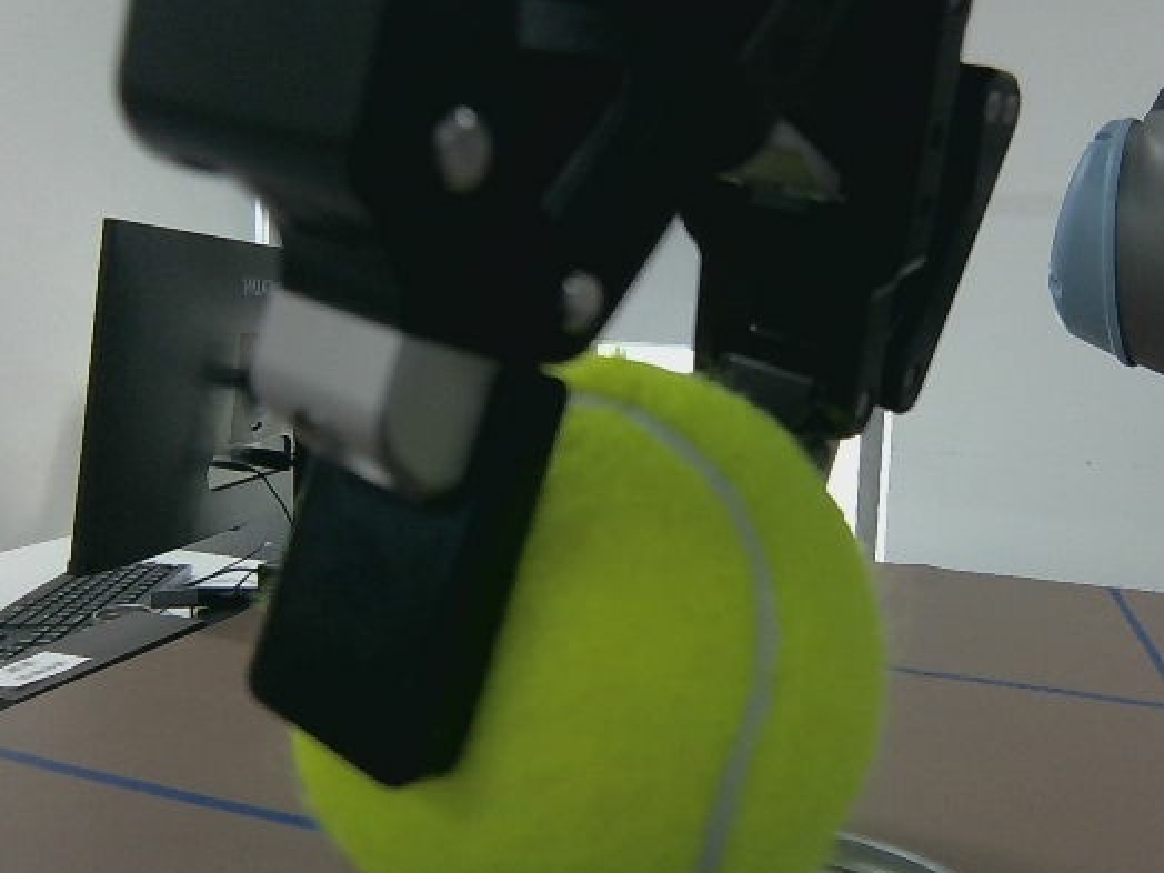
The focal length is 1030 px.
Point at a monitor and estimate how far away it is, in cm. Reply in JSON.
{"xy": [185, 463], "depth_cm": 102.5}
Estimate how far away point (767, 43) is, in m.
0.108
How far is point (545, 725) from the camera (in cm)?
9.6
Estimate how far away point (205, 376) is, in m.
1.048
